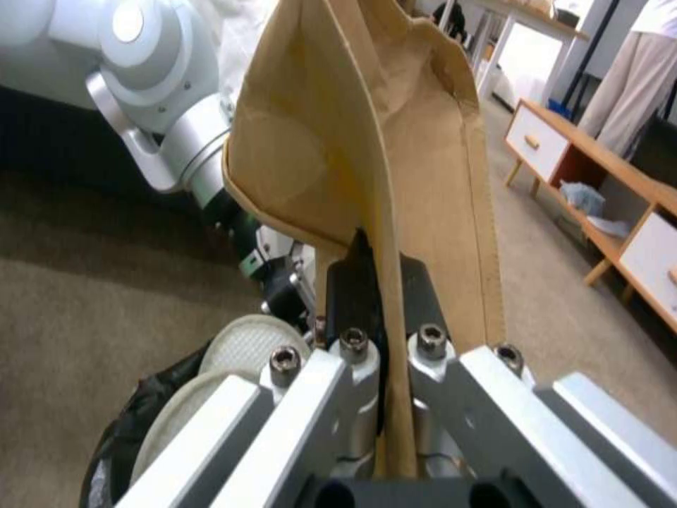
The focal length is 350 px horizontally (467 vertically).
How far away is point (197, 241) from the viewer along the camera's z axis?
94.5cm

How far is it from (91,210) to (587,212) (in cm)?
202.3

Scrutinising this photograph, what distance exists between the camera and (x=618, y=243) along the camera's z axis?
1.527 meters

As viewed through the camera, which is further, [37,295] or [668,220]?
[668,220]

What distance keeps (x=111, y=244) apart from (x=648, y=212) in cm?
188.4

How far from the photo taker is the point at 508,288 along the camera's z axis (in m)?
1.330

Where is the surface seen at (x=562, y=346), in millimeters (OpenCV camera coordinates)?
(784, 244, 1196)

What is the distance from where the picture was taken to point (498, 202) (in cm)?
195.2

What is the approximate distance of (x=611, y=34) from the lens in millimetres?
3421

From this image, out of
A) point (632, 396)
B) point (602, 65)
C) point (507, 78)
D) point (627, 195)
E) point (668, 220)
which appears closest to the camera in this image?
point (632, 396)

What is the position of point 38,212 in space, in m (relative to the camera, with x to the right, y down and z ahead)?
(-0.730, -0.075, 0.834)

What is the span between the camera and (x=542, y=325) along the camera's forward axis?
4.090 ft

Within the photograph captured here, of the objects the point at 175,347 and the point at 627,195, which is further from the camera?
the point at 627,195

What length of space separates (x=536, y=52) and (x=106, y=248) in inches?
173.88

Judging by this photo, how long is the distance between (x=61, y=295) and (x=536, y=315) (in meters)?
1.428

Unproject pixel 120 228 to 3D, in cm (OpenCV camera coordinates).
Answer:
(-56.3, -4.7, 88.6)

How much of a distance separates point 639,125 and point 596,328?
1.394 metres

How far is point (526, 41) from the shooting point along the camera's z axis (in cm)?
398.0

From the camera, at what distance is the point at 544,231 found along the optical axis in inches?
73.68

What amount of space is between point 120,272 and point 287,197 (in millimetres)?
814

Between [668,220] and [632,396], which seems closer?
[632,396]

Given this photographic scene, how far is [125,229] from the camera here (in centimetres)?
88.8

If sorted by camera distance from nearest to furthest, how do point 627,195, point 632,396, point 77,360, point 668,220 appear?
point 77,360 → point 632,396 → point 668,220 → point 627,195
